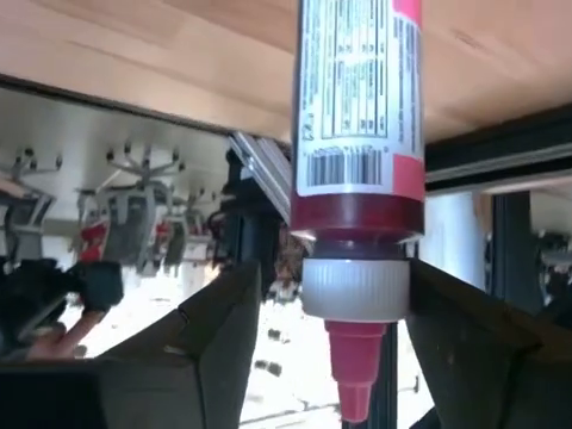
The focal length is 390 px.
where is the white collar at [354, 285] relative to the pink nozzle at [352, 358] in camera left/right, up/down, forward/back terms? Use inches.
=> right: 0.0 inches, then up: 0.7 inches, then back: 0.1 inches
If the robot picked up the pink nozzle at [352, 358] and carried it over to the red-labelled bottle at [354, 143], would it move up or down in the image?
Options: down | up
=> up
